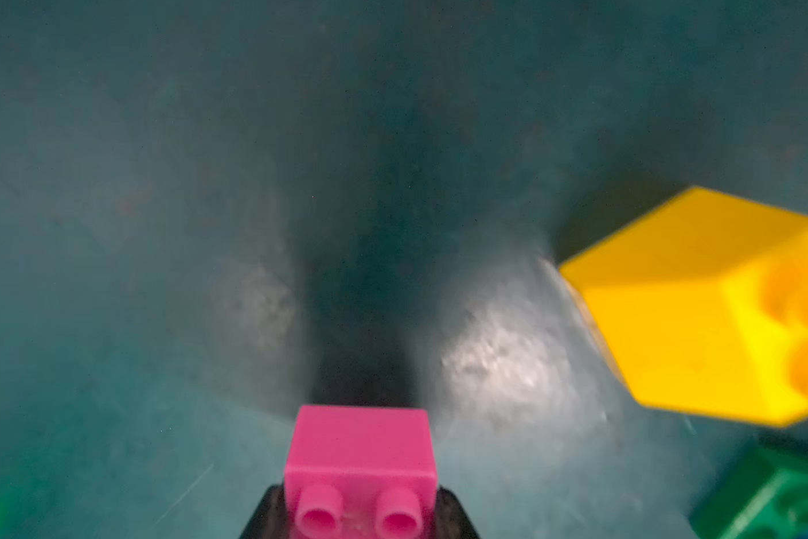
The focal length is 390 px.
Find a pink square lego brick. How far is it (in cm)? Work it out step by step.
Pixel: (362, 466)
Endpoints: (285, 498), (434, 504)
Size in pixels = √((434 − 285)² + (504 − 498)²) = 149 px
Actual size ≈ 3.1 cm
Depth = focal length × actual size ÷ size in pixels = 390 × 3.1 ÷ 149 = 8.1 cm
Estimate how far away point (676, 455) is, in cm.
10.7
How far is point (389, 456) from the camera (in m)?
0.080
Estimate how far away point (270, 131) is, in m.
0.084
